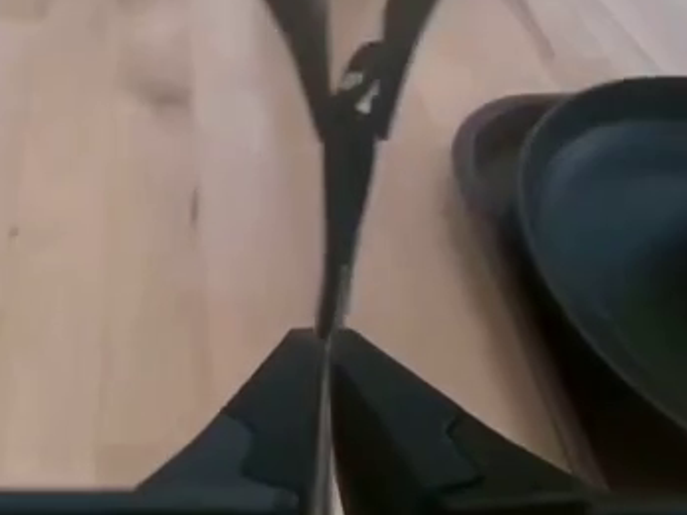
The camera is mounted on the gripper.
1. The point at (491,351) vs the point at (600,143), which is nearer the lens?
the point at (491,351)
2. Give me the range from the camera to the point at (103,193). Measure in inches. Roughly is fine.
about 13 inches
3. For the log: distance between the point at (648,385) and the point at (391,422) in inches? Roughly is fine.
about 8 inches
